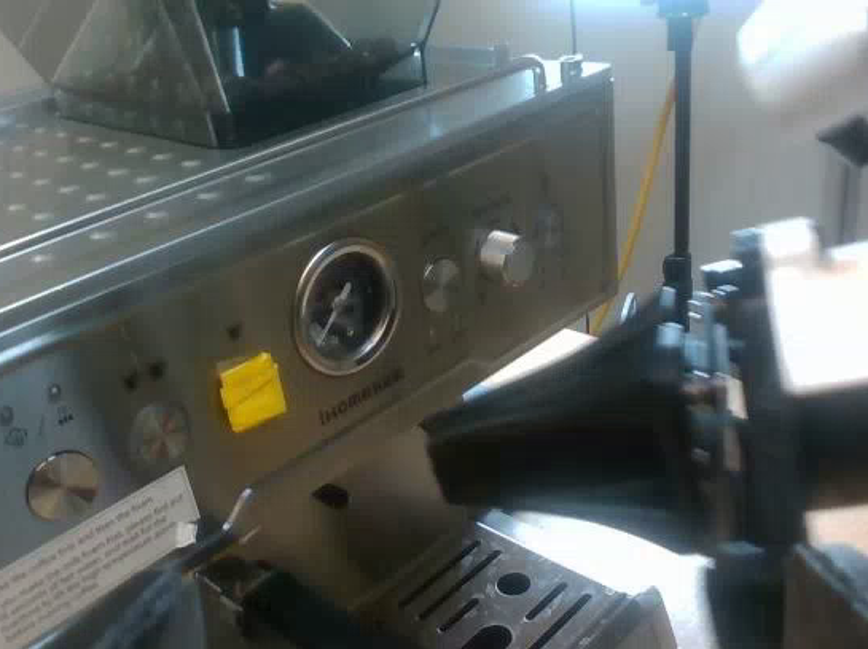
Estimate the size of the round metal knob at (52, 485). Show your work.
Physical size ≈ 1.7 cm
Edges: (27, 485), (97, 485)
Size in pixels = 97 − 27 = 70 px
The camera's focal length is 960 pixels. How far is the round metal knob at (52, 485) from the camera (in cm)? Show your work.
Distance from the camera = focal length × physical size ÷ size in pixels = 960 × 1.7 ÷ 70 = 23.3 cm
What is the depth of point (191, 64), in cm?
32.5
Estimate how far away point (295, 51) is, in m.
0.35
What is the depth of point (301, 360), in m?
0.30
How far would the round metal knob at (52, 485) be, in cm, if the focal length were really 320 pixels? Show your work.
Distance from the camera = focal length × physical size ÷ size in pixels = 320 × 1.7 ÷ 70 = 7.8 cm
